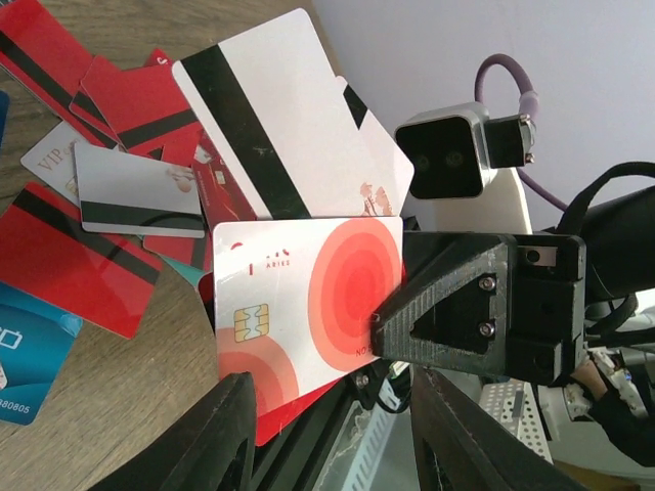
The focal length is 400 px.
Would a straight-line move of 2 cm from the gripper's fingertips be too short to reach the red-circle card at <301, 286>?
[A] Yes
[B] No
-> A
Direction in the image for moving the red-circle card at <301, 286> to the red card at <42, 55>? Choose up or down.
[A] up
[B] down
-> A
Tell me which way the red card at <42, 55> should move sideways to be centred in the frame.
[A] left
[B] right
-> B
How does the red card at <42, 55> compare with the red-circle card at <301, 286> in distance from the camera? Choose closer or farther.
[A] closer
[B] farther
-> B
